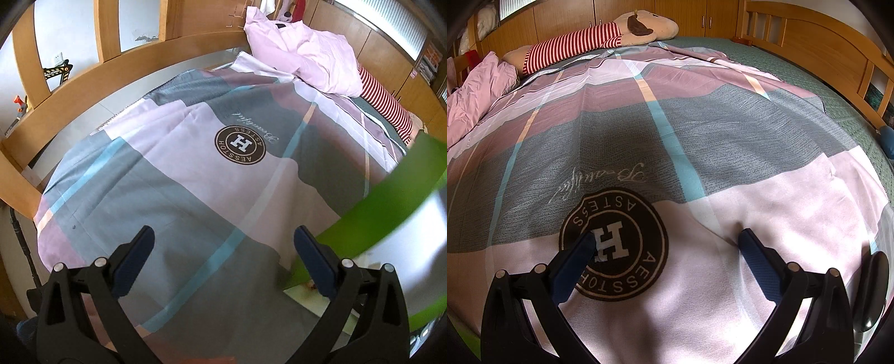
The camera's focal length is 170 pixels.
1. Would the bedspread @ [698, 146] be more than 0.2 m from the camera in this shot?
No
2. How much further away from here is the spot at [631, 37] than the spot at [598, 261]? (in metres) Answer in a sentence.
Along the optical axis, the spot at [631, 37] is offset behind the spot at [598, 261] by 0.464 m.
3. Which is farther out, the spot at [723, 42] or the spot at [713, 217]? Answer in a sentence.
Of the spot at [723, 42] and the spot at [713, 217], the one sitting further away is the spot at [723, 42].
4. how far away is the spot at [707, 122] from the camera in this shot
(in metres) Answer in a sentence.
The spot at [707, 122] lies at roughly 0.181 m from the camera.
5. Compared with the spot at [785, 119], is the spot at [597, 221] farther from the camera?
No
